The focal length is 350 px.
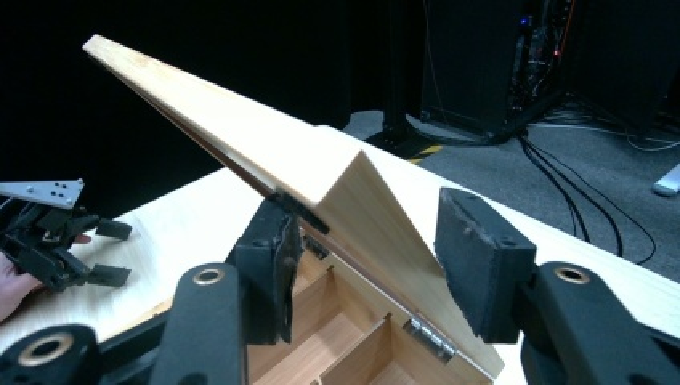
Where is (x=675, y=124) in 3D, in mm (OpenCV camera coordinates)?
(1593, -321, 1642)

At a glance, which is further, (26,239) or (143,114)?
(143,114)

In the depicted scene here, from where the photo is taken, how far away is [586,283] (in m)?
0.063

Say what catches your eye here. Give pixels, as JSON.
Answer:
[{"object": "lid", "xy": [241, 137]}]

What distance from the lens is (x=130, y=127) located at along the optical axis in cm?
104.1

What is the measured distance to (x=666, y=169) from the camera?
1.394 m

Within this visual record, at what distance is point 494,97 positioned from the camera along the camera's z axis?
1590 millimetres

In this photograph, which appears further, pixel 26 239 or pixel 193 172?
pixel 193 172

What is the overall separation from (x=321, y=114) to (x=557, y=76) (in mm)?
1319

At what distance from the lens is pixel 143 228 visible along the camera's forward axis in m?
0.521

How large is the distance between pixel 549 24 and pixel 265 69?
4.565 ft

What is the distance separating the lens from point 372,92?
1.808 meters

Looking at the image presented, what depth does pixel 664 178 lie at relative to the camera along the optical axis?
128.3cm

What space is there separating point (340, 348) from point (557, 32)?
2.014 metres

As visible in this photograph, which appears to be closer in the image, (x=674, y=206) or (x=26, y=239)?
(x=26, y=239)

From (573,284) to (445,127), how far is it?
1.915 metres

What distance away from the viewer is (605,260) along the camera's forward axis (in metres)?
0.366

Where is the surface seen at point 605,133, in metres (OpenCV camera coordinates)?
(1.275, -0.279, 1.657)
